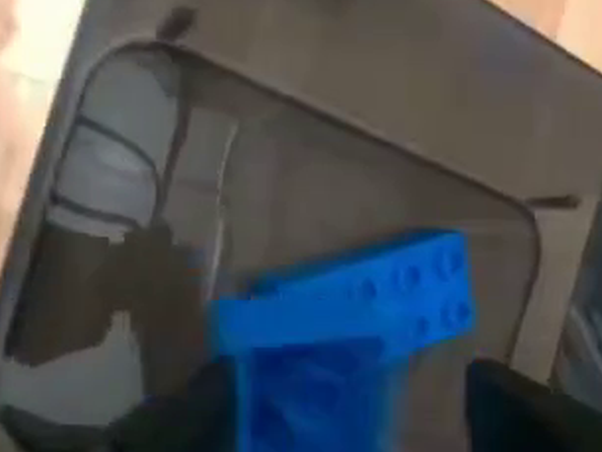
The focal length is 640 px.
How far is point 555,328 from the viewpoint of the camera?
263 mm

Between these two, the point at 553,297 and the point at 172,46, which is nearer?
the point at 172,46

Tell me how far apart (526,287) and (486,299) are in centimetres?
2.1

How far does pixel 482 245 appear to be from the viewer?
24.0 centimetres

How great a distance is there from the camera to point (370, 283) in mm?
192

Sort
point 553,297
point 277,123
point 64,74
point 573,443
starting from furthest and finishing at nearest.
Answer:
1. point 553,297
2. point 277,123
3. point 64,74
4. point 573,443

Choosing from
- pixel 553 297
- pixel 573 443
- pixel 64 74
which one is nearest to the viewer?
pixel 573 443

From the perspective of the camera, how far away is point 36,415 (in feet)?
0.562

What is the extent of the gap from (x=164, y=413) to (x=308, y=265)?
0.422ft

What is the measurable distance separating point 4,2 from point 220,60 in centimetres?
5.8

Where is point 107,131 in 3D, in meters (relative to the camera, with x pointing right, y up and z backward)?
(-0.053, 0.026, -0.177)

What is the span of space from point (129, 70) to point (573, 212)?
0.598 feet

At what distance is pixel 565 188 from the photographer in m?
0.259

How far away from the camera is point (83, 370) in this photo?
0.177 meters

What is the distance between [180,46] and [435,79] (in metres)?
0.090

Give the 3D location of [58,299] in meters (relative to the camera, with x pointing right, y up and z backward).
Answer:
(-0.067, -0.020, -0.173)

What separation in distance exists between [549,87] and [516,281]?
75 mm

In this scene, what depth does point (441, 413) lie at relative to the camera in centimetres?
23.6

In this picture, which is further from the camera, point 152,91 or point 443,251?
point 443,251

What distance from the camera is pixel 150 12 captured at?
18.0 cm

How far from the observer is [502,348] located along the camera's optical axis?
250 millimetres

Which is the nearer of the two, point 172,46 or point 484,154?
point 172,46

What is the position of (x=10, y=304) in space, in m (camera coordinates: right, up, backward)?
(-0.077, -0.021, -0.167)
